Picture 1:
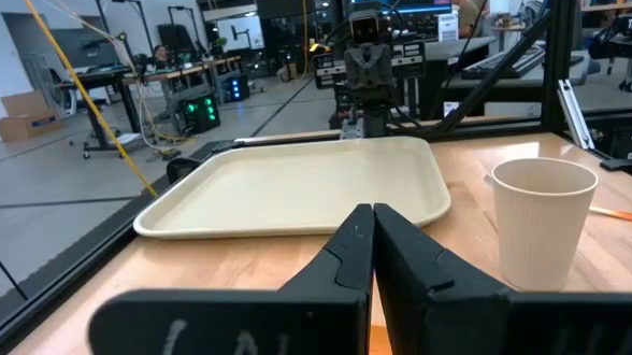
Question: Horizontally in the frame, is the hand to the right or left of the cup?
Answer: left

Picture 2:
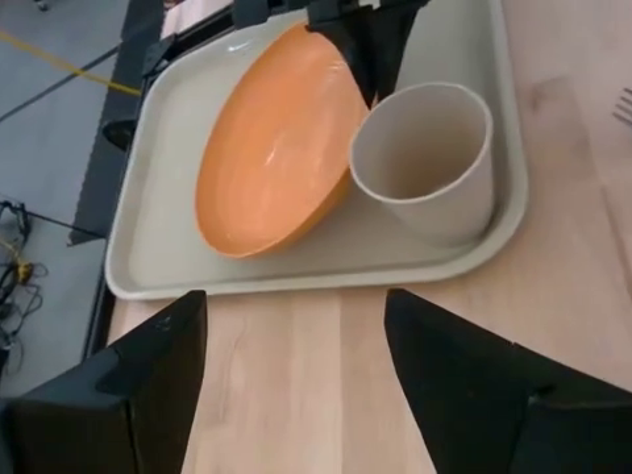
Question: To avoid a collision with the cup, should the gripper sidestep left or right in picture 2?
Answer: left

